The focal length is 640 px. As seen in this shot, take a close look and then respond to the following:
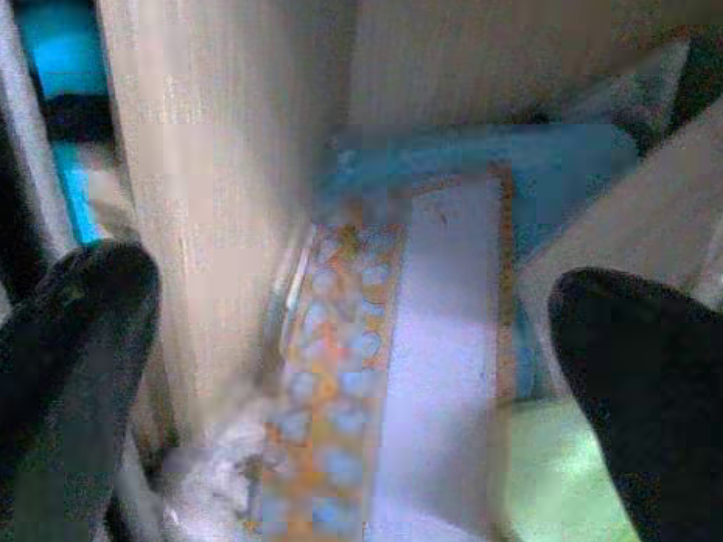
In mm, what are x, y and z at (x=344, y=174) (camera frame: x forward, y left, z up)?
(618, 17, 95)

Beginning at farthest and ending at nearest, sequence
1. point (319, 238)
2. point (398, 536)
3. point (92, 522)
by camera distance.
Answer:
point (319, 238) → point (398, 536) → point (92, 522)

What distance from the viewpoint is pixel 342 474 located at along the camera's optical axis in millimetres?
463

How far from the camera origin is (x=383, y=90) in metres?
0.609

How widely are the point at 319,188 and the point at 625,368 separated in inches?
21.44

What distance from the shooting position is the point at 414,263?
21.29 inches

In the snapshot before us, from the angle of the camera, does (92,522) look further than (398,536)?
No

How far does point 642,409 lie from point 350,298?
0.462 meters

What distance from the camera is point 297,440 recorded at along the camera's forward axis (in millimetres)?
488

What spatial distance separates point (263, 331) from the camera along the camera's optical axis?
1.822 ft

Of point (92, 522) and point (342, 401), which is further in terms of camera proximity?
point (342, 401)

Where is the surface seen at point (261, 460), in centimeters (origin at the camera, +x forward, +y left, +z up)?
(49.0, 7.7, -14.6)

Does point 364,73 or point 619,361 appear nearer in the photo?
point 619,361

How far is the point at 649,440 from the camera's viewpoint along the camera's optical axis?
3.12 inches

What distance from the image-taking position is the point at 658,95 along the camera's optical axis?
0.563m

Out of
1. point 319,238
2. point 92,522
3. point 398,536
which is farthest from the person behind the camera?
point 319,238

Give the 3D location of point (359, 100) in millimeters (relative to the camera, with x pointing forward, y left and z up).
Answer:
(622, 2, 169)

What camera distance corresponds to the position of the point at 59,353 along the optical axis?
0.216ft

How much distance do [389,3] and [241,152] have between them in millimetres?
229

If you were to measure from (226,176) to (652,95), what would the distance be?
0.390 m

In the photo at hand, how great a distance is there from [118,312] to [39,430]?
0.071 feet

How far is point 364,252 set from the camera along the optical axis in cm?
56.1

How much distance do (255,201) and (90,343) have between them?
400 millimetres
